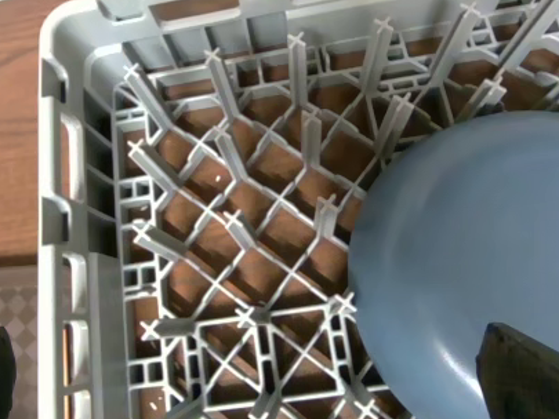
Operator: Which is farther from the spot the photo was taken from, the surface at (118, 48) or the surface at (527, 332)?
Robot: The surface at (118, 48)
Operator: Q: distance between the surface at (87, 39) and the surface at (242, 320)?
Robot: ~22.4 centimeters
Operator: Check whether the distance from the camera to the surface at (458, 385) exceeds 40 centimeters.
Robot: No
Operator: Using depth, how far is the surface at (273, 385) from the surface at (118, 48)?
Robot: ~26.4 centimeters
Operator: What is the distance between the camera and the surface at (94, 46)?
Robot: ~31.5 centimeters
Operator: How far into the scene is the surface at (242, 320), counting from the camera?
Robot: ~29.7 centimeters
Operator: Along the viewing direction, how far away is the surface at (273, 385)?
Robot: ~29.9 centimeters
Operator: I'd like the distance from the camera to the surface at (87, 39).
Robot: ~30.5 centimeters
